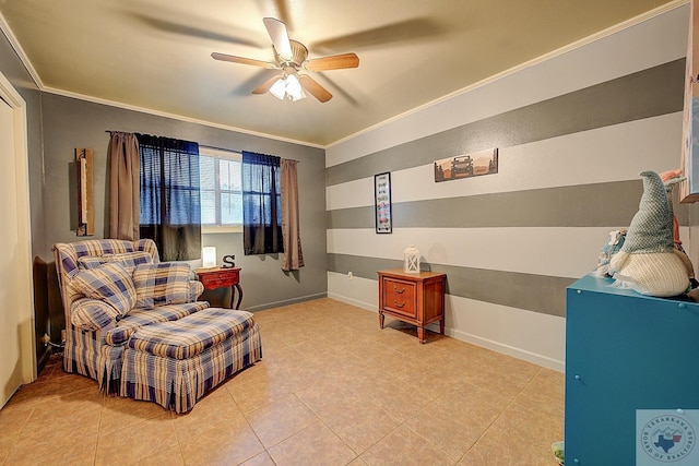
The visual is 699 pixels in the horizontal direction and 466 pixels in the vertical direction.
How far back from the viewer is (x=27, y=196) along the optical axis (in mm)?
2084

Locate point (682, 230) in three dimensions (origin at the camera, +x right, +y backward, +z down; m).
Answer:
(2.10, -1.70, -0.01)

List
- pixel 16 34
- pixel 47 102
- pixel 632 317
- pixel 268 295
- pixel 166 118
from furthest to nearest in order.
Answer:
pixel 268 295
pixel 166 118
pixel 47 102
pixel 16 34
pixel 632 317

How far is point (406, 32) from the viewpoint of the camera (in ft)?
6.33

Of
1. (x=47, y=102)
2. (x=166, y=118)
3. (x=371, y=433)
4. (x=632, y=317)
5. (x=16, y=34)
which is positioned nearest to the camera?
(x=632, y=317)

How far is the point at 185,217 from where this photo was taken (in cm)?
329

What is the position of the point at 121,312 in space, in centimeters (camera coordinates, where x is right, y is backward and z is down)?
(-177, -209, 62)

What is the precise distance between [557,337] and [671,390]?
1547mm

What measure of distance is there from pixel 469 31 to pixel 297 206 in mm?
3034

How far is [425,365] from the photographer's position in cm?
228

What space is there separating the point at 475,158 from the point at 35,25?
3518 millimetres

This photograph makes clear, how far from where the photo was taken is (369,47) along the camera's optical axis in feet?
6.84

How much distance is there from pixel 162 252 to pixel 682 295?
3948mm

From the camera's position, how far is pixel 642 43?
181 cm

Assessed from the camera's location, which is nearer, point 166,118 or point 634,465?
point 634,465

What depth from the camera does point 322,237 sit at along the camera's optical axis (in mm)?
4609

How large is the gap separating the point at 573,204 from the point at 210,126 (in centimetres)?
402

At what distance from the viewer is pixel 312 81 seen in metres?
2.19

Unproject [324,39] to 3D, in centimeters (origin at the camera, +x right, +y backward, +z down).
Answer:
(-18, -201, -144)

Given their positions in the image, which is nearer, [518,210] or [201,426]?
[201,426]

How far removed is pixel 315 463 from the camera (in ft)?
4.37

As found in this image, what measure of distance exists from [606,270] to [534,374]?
54.3 inches

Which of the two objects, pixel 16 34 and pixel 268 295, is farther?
pixel 268 295
